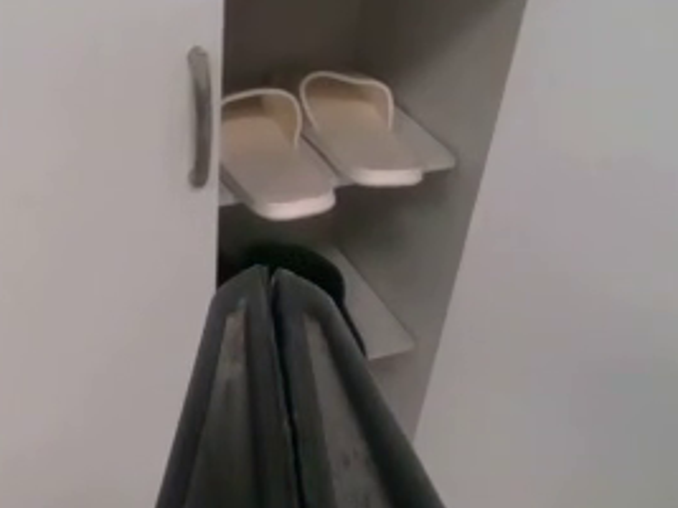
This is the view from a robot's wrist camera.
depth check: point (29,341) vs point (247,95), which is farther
point (247,95)

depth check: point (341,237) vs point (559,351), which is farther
point (341,237)

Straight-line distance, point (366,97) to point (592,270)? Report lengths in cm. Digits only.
26.2

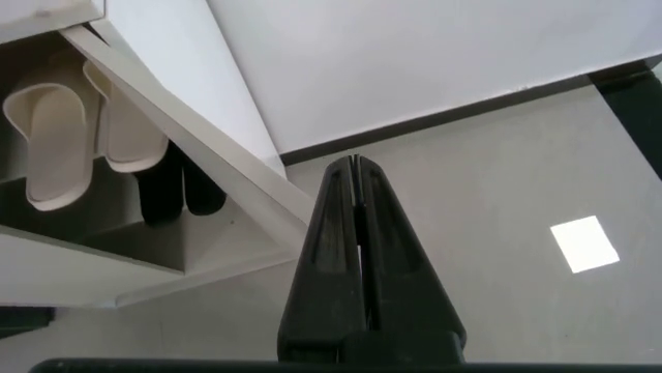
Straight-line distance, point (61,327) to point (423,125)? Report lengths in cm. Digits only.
132.2

